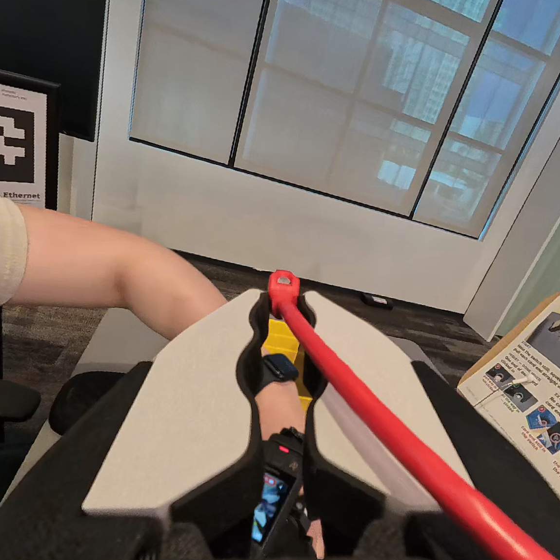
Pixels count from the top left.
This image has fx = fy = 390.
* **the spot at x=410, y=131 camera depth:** 122.9 inches
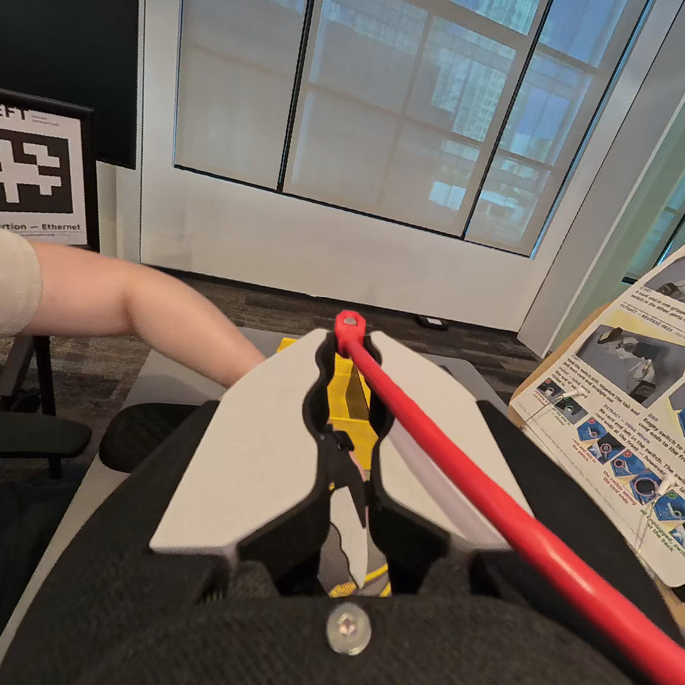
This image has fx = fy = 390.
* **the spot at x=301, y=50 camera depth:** 100.9 inches
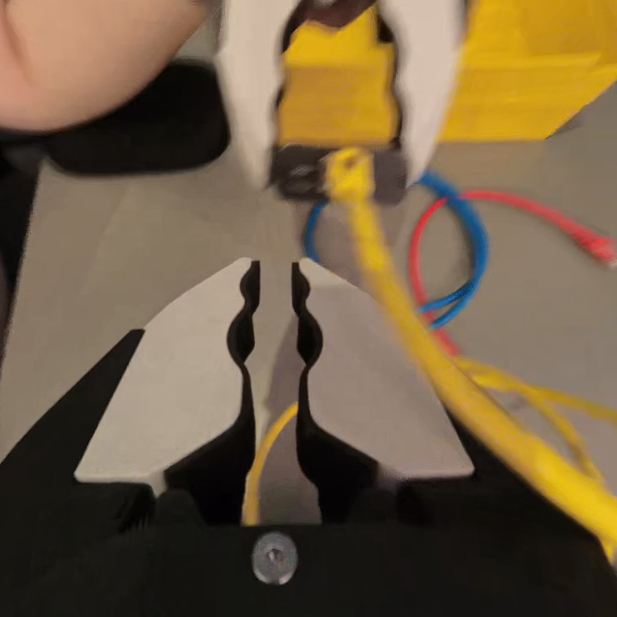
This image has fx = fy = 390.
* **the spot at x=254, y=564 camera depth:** 2.1 inches
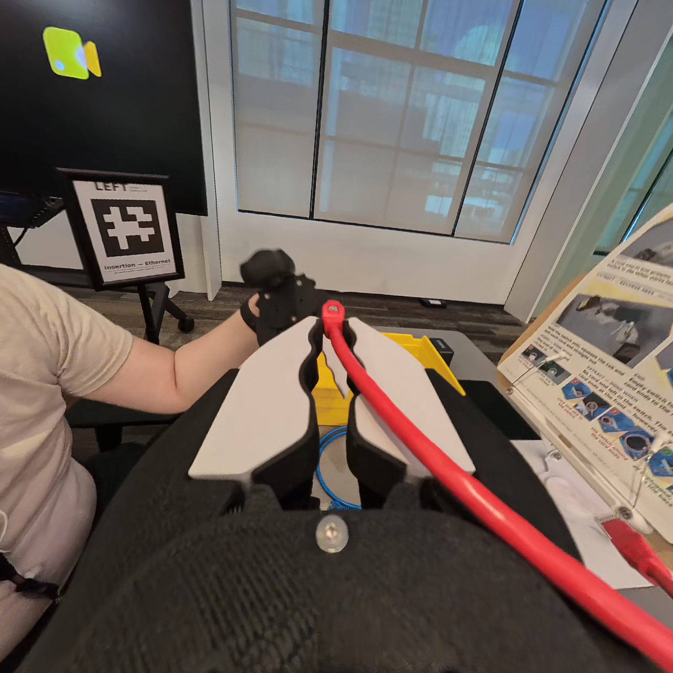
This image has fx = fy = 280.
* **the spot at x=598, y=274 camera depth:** 16.4 inches
